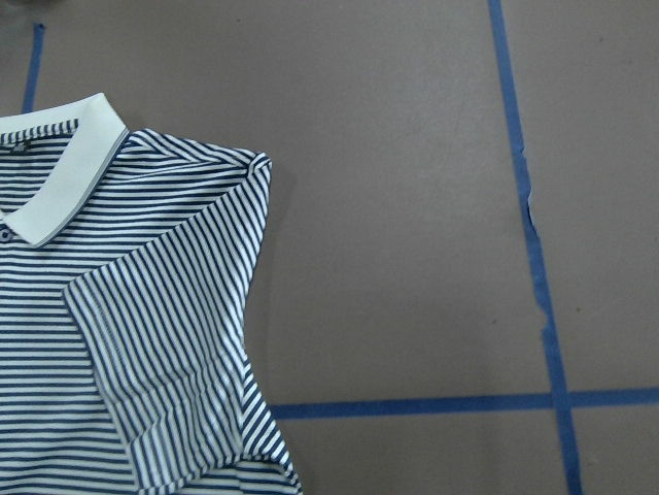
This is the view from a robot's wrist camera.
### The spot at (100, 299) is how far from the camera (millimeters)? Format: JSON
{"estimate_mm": 345}

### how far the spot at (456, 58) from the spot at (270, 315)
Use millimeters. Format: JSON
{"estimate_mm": 246}

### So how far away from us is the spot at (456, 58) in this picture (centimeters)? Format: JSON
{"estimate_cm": 37.6}

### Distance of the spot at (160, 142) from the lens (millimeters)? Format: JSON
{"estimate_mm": 381}

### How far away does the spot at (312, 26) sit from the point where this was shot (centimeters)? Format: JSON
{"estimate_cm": 40.0}

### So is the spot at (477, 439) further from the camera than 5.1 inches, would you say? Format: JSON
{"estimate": true}

